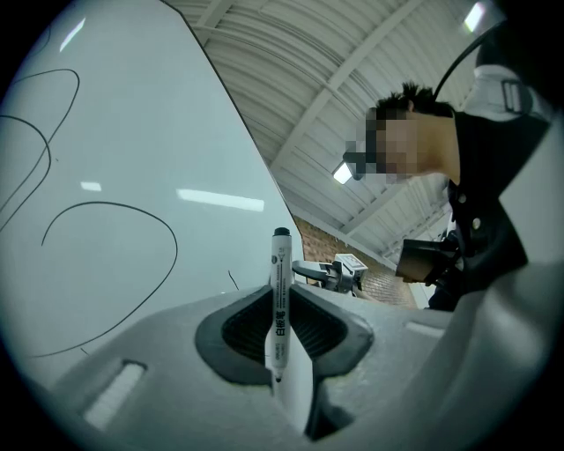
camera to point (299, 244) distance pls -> 63.1 centimetres
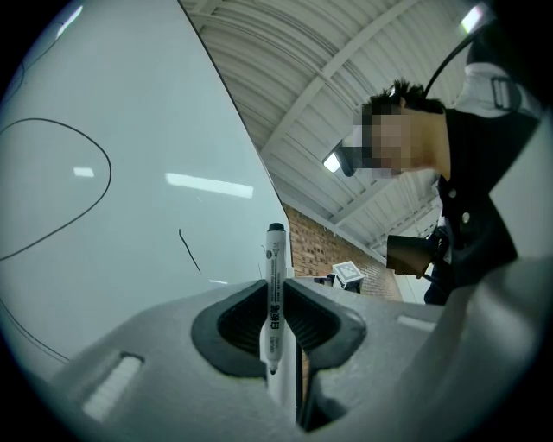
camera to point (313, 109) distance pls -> 114.1 centimetres
